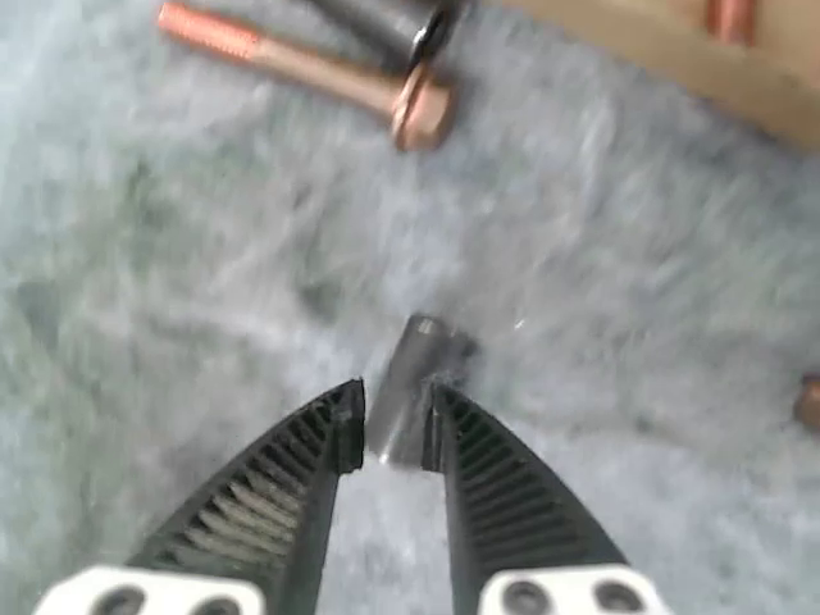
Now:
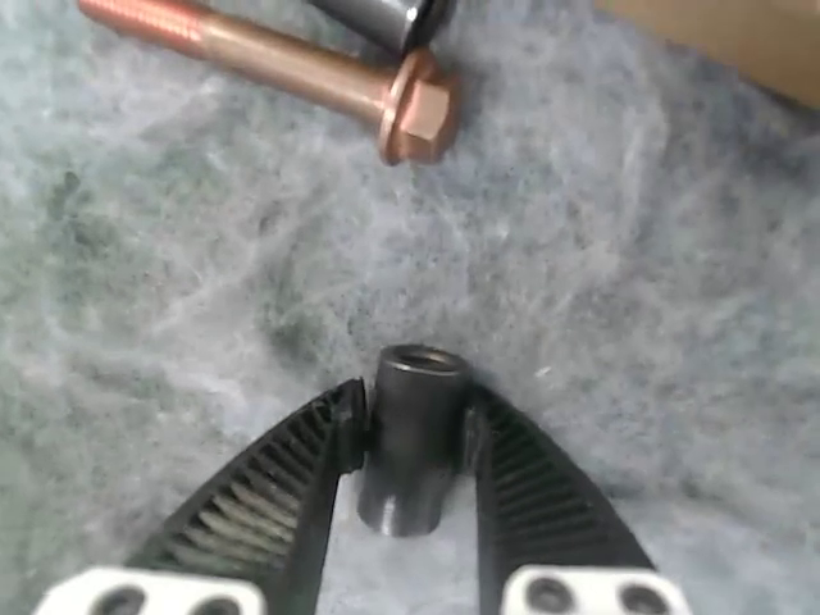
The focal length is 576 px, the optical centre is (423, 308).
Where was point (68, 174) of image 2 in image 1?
[140, 165]
